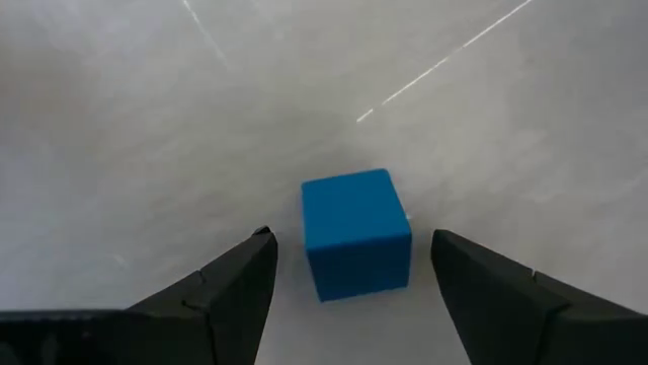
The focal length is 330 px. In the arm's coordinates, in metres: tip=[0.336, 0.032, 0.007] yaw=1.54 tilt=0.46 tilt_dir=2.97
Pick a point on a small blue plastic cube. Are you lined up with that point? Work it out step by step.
Small blue plastic cube: at (355, 233)
Where the gripper would land: (357, 242)
Offset right in the image ≈ -0.002 m
Offset up in the image ≈ 0.003 m
Image right, in the arm's axes = (cos(yaw), sin(yaw)) = (cos(1.54), sin(1.54)) = (0.031, 1.000)
Image up, in the arm's axes = (-sin(yaw), cos(yaw)) = (-1.000, 0.031)
Move = offset right × image right + offset up × image up = -0.002 × (0.031, 1.000) + 0.003 × (-1.000, 0.031) = (-0.003, -0.002) m
Target = tip + move = (0.336, 0.032) + (-0.003, -0.002) = (0.333, 0.030) m
Distance to move = √((-0.003)² + (-0.002)²) = 0.004 m
Lined up (within 0.02 m)? 0.004 < 0.02, so yes
